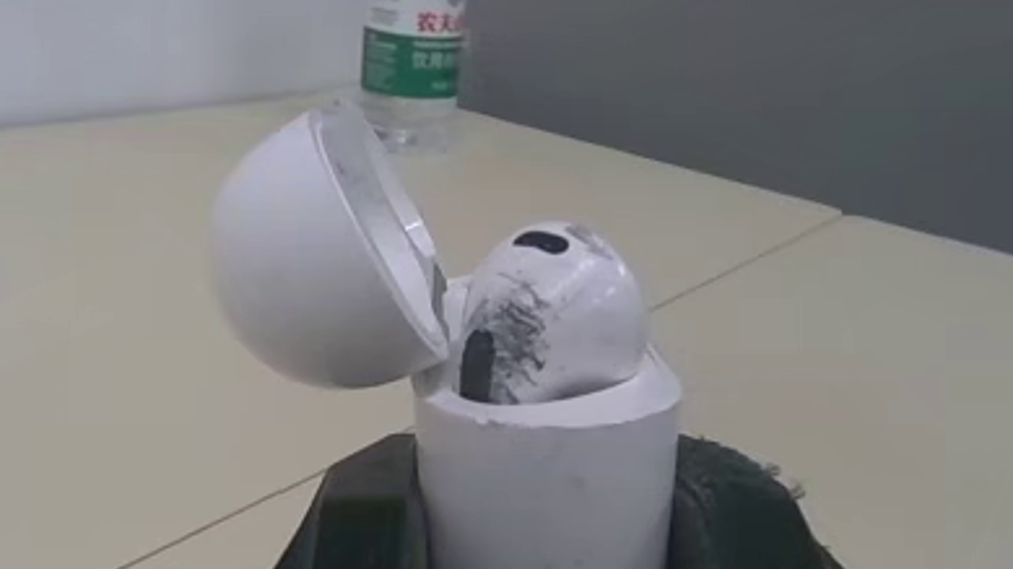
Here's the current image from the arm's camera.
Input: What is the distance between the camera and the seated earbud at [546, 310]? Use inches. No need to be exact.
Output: 3 inches
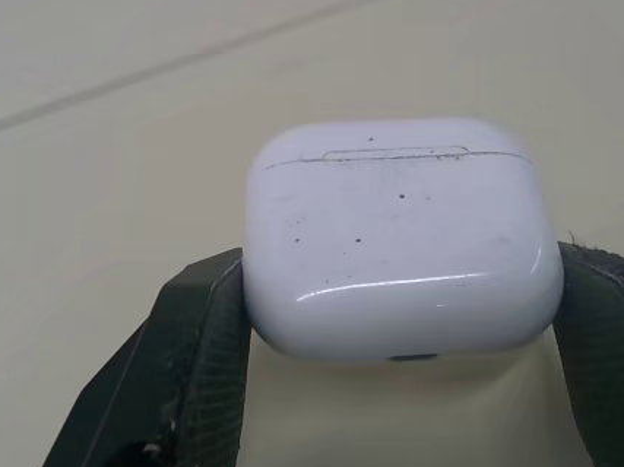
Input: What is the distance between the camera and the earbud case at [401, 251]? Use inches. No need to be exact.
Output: 3 inches
